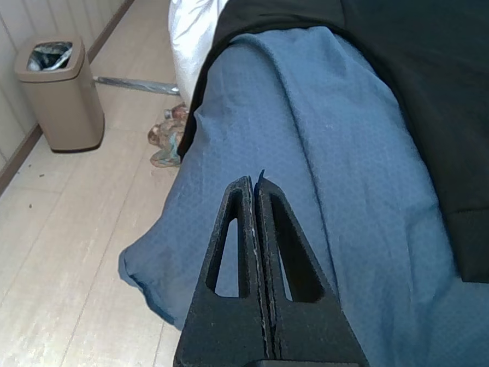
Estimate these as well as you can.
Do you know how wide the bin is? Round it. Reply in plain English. About 0.20m across.
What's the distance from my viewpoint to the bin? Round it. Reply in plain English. It's about 1.04m away.
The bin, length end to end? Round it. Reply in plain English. It comes to about 0.37m.
